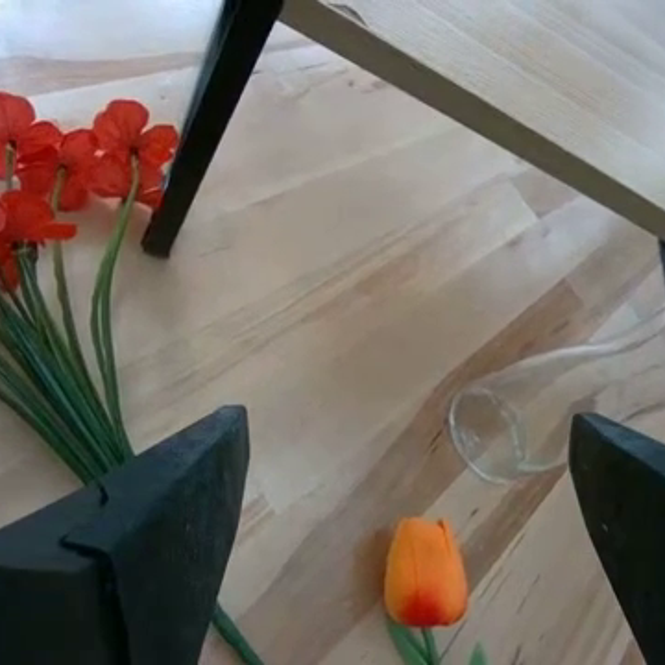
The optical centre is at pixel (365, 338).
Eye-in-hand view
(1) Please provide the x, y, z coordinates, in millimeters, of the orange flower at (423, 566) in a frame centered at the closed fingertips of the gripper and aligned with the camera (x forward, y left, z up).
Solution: (141, -15, -77)
